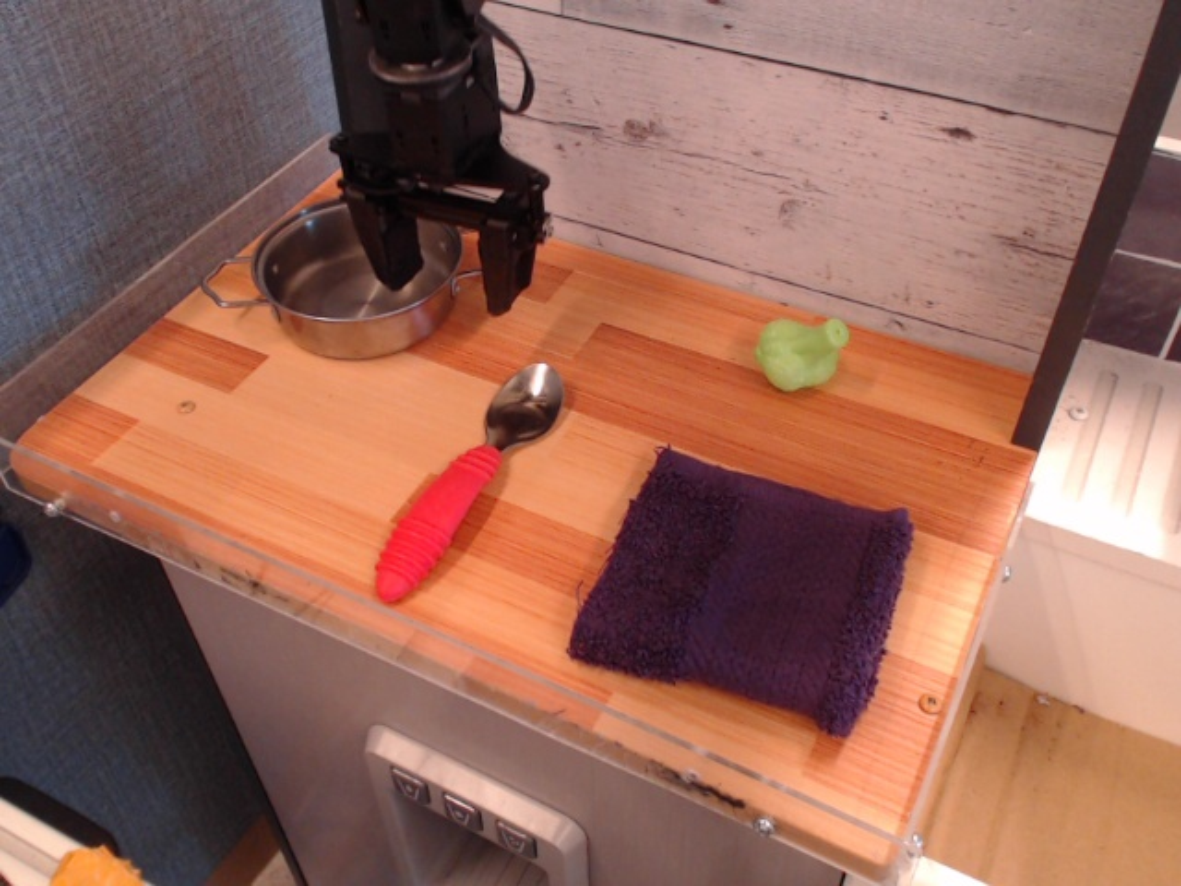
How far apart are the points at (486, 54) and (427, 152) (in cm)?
4.7
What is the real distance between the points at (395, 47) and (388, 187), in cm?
7.6
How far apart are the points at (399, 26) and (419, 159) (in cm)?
5.6
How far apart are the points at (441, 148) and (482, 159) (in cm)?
2.4
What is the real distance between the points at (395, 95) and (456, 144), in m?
0.030
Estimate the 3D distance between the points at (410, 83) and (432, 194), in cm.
6.5
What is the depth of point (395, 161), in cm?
46.4
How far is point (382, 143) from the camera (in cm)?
48.0
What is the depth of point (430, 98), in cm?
43.5
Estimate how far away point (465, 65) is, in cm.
43.2
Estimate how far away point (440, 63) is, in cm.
42.6
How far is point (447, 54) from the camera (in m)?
0.425
